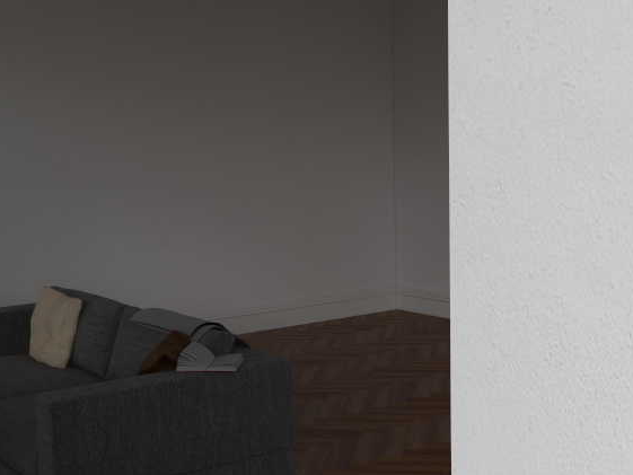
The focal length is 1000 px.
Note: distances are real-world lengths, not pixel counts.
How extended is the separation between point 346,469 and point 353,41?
5251 millimetres

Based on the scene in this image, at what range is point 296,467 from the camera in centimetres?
518

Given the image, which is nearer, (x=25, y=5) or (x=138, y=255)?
(x=25, y=5)

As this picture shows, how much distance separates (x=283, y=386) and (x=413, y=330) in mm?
4109

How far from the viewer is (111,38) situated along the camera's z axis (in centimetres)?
798

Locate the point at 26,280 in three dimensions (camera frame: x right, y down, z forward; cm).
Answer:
(-223, 33, 767)

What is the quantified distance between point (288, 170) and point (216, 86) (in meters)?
1.04

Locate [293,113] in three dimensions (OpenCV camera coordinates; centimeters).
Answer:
(-20, -111, 906)

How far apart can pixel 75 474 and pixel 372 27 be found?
6.30 metres

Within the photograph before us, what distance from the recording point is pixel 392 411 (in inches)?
245

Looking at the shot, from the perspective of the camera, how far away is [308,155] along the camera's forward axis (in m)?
9.19

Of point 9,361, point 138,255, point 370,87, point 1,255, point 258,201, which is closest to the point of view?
point 9,361

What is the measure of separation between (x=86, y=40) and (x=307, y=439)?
12.7 ft

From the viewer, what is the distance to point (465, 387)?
809mm

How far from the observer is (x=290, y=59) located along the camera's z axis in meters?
9.01

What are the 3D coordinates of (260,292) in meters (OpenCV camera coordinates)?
(-0.51, 0.50, 8.96)

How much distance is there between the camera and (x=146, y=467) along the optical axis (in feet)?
14.5

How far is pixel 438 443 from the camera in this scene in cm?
552

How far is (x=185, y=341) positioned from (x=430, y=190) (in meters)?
4.88

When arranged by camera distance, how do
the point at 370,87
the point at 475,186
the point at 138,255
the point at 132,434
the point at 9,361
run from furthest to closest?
the point at 370,87 > the point at 138,255 > the point at 9,361 > the point at 132,434 > the point at 475,186

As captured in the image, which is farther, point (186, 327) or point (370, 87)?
point (370, 87)

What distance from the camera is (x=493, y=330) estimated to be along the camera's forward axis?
2.55 feet

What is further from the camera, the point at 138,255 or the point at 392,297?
the point at 392,297
